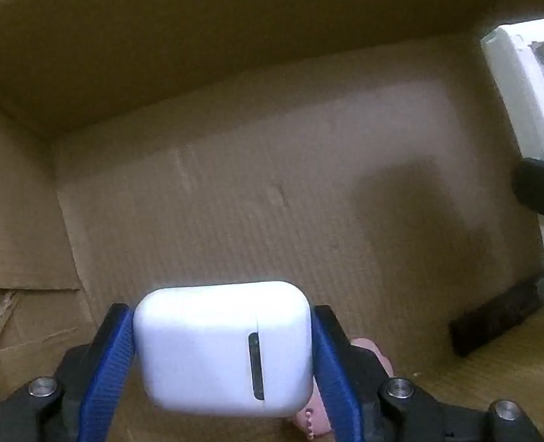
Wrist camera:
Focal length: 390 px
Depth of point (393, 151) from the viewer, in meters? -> About 0.194 m.
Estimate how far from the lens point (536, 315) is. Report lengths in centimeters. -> About 17.4 cm.
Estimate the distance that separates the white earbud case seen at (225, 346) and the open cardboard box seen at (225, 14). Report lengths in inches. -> About 4.8 in.
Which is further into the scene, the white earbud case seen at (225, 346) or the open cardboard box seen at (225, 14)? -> The open cardboard box.
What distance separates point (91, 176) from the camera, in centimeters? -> About 17.9 cm.
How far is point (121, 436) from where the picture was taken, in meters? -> About 0.154 m.
